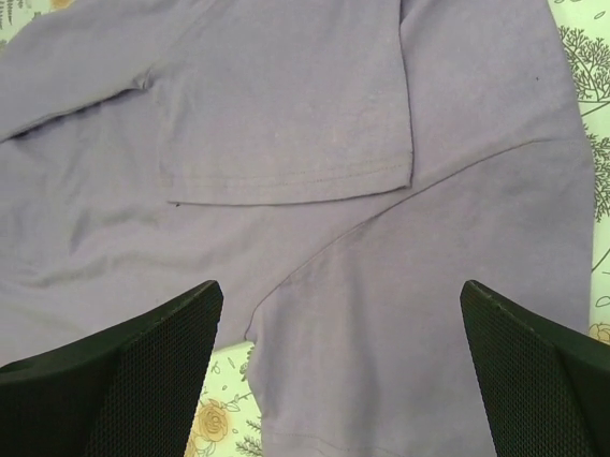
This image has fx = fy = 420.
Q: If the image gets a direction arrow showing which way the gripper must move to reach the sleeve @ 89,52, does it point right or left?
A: left
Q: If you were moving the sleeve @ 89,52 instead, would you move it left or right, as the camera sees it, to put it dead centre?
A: right
